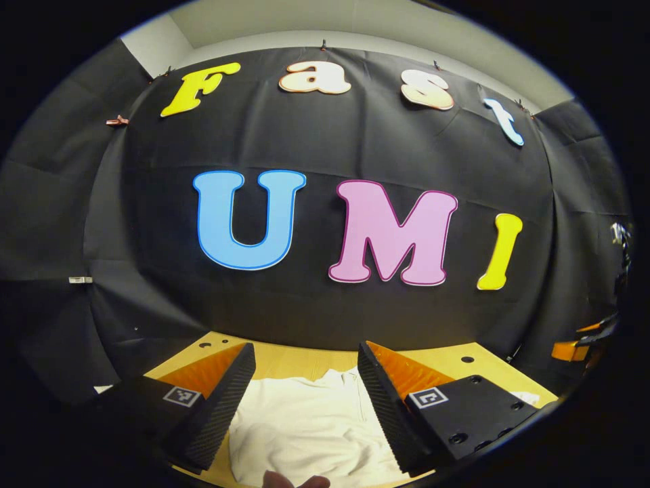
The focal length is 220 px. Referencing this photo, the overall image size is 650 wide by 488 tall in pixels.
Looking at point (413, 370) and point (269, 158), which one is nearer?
point (413, 370)

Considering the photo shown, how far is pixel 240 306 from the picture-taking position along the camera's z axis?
648 mm

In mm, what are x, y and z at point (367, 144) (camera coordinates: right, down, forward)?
(125, -314, 542)

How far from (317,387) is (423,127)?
897mm

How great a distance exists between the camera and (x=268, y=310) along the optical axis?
0.646m

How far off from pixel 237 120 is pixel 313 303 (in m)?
0.692

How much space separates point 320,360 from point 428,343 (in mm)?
404

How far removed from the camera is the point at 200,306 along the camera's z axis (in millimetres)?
660

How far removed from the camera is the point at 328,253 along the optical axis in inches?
23.16

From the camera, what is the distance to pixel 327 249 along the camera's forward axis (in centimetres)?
58.6

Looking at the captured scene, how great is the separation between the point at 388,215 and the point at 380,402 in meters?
0.533

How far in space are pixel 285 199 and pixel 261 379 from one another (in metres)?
0.581

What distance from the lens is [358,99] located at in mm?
529

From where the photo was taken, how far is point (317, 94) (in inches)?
20.89

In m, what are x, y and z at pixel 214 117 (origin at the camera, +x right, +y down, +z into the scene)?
(-0.351, -0.478, 0.530)

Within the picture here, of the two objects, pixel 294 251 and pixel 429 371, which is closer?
pixel 429 371

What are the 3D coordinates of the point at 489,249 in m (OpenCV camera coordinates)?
(0.560, 0.015, 0.583)

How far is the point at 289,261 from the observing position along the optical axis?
593 millimetres

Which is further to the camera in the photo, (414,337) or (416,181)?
(414,337)

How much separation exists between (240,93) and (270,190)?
17.21 inches

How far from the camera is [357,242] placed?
1.892 ft
